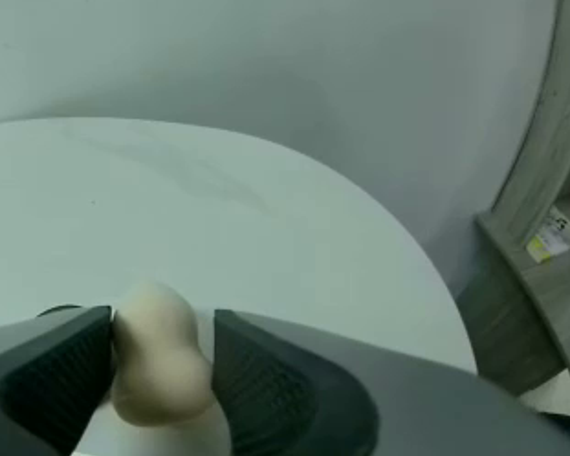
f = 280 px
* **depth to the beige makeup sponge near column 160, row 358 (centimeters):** 9.5
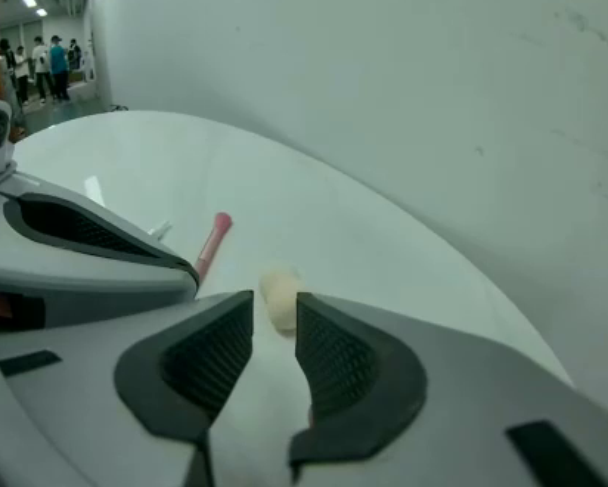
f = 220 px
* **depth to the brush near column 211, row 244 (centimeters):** 22.2
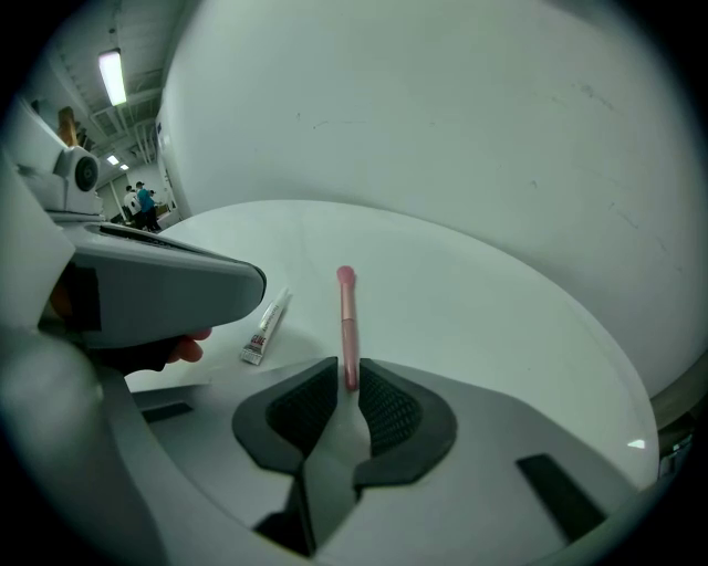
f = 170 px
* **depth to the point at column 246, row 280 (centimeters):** 6.9
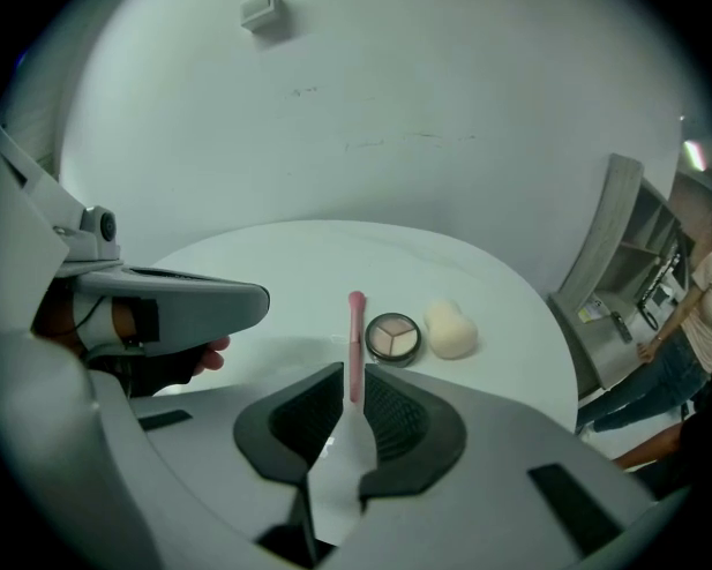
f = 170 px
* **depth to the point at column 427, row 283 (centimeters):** 21.4
